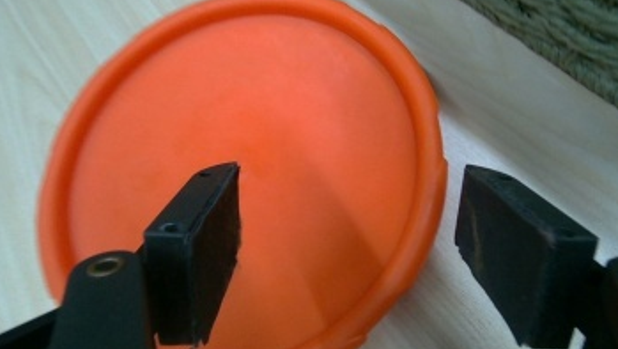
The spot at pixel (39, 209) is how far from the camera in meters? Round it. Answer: about 0.15 m
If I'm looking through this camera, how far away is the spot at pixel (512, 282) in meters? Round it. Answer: about 0.07 m
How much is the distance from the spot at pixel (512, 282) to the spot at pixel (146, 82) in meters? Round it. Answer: about 0.16 m
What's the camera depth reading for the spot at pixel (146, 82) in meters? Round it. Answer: about 0.17 m
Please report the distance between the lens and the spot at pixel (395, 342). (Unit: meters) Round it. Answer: about 0.12 m
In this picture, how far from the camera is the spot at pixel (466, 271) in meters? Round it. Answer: about 0.13 m
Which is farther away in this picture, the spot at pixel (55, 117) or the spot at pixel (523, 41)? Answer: the spot at pixel (55, 117)
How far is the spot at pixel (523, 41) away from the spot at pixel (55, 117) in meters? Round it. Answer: about 0.22 m
